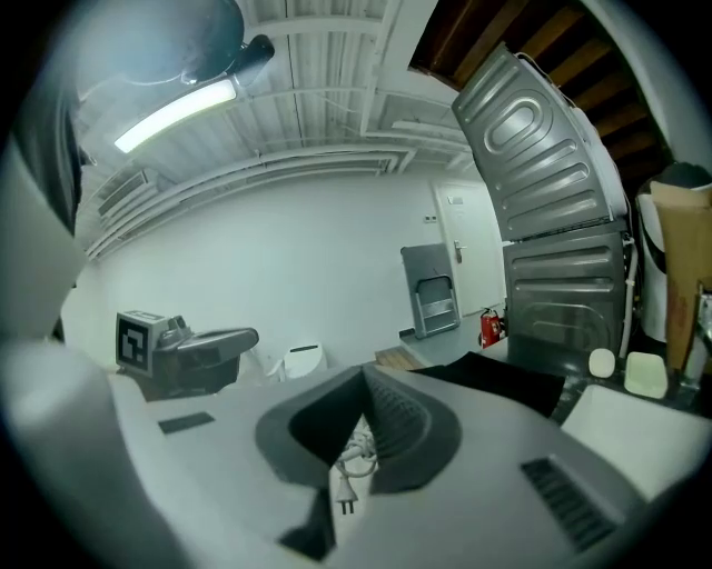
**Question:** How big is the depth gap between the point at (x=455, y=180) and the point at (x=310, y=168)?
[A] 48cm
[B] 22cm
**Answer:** [A] 48cm

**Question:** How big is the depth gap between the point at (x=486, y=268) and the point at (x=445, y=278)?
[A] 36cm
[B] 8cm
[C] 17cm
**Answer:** [A] 36cm

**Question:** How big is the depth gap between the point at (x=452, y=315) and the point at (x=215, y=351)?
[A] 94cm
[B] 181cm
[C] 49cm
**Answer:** [B] 181cm

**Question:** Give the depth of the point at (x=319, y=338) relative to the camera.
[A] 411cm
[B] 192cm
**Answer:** [B] 192cm

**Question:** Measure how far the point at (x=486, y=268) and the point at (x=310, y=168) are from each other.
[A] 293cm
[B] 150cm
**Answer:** [A] 293cm

